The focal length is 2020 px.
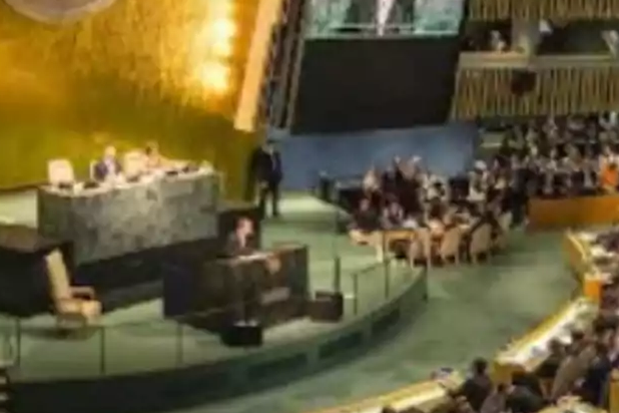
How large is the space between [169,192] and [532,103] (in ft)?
32.5

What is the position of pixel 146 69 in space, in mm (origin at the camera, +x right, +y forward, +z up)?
(-2347, 29208, 1973)

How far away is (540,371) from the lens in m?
22.0

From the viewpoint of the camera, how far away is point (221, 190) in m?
29.9

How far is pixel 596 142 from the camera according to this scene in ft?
112

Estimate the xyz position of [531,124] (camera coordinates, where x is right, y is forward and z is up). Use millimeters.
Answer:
(3831, 34797, 1409)

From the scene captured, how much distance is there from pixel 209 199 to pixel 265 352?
3771 mm

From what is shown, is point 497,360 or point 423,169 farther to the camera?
point 423,169

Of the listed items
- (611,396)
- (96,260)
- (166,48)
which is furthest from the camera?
(166,48)

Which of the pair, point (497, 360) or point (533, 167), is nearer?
point (497, 360)

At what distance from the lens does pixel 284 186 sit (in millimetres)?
32772

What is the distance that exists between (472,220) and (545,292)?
7.15 feet

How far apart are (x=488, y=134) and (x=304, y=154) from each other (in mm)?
3881

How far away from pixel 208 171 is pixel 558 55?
974cm

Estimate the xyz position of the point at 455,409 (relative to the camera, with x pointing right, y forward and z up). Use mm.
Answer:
(1451, 20122, -2020)

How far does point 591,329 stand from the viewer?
2314 centimetres

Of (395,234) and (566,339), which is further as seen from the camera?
(395,234)

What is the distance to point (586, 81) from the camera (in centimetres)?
3426

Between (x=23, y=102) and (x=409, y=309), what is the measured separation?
612cm

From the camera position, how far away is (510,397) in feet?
66.3

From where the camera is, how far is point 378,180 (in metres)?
31.1

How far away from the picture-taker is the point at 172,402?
22.5 metres

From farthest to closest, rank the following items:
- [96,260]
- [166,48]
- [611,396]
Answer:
[166,48], [96,260], [611,396]
